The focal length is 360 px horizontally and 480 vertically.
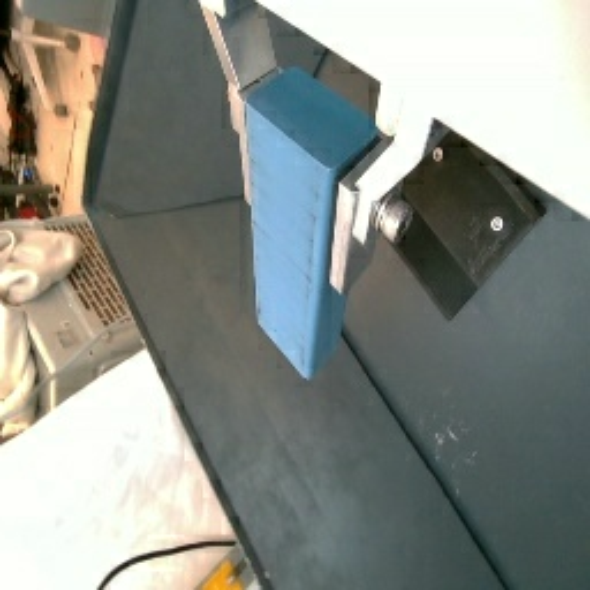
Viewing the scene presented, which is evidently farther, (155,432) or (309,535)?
(155,432)

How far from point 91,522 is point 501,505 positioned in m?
0.445

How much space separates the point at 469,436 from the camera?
388mm

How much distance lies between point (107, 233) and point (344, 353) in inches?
14.34

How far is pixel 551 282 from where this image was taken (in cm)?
32.3

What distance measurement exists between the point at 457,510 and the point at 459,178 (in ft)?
0.909

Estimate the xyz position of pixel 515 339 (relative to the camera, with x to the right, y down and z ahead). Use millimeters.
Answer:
(221, 33, 347)

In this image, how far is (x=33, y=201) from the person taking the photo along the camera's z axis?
2.753m

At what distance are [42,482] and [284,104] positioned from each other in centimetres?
40.5

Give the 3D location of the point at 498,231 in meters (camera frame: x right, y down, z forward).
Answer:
(0.199, -0.045, 0.337)

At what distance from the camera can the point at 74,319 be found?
2.944ft

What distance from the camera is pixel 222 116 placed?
45.7 centimetres

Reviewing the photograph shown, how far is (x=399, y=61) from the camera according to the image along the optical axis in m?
0.078

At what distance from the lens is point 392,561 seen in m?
0.390

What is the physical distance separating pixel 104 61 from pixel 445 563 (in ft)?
1.902

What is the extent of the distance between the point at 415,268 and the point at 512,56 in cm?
31.0

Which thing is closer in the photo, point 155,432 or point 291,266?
point 291,266

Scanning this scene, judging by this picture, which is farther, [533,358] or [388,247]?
[388,247]

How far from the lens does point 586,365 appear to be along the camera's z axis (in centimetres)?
31.6

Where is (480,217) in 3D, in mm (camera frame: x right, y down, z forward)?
(185, -56, 345)

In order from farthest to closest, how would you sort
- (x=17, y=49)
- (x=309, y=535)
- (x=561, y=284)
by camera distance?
(x=17, y=49) → (x=309, y=535) → (x=561, y=284)

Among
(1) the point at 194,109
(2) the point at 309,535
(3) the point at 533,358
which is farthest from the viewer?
(1) the point at 194,109

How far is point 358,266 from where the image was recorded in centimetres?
13.0
